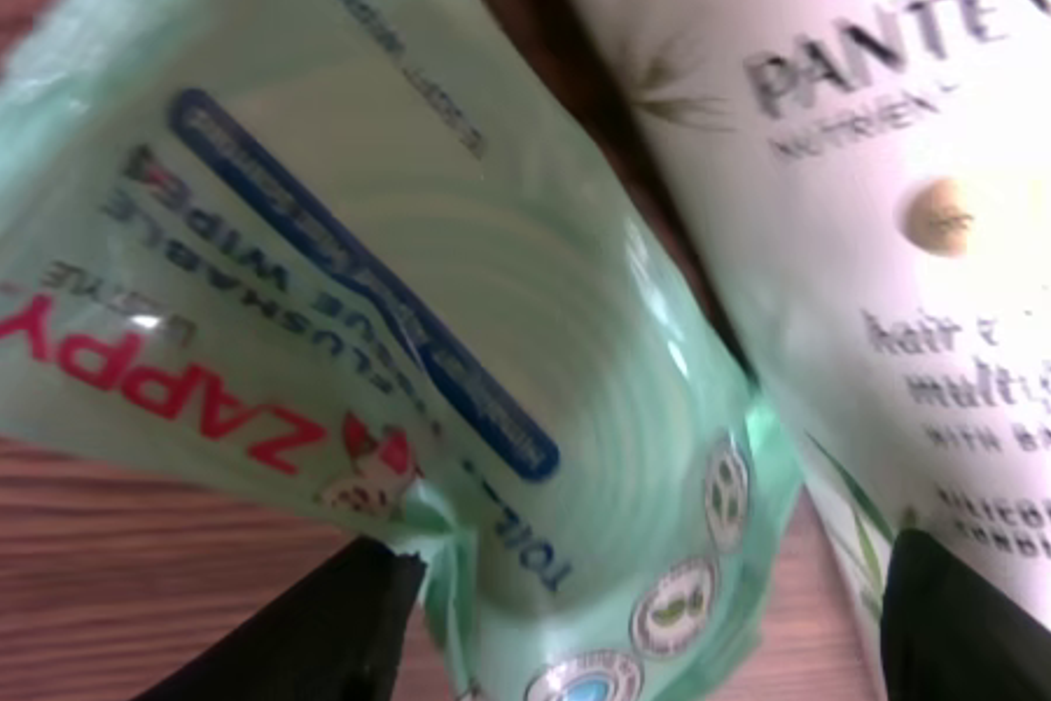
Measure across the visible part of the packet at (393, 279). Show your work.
Real size ≈ 10.8 cm
Opposite edges: (3, 66), (792, 497)
Size in pixels = √((792 - 3)² + (497 - 66)²) = 899 px
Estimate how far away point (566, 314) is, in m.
0.08
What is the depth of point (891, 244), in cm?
7.2
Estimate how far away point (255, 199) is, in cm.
7.4
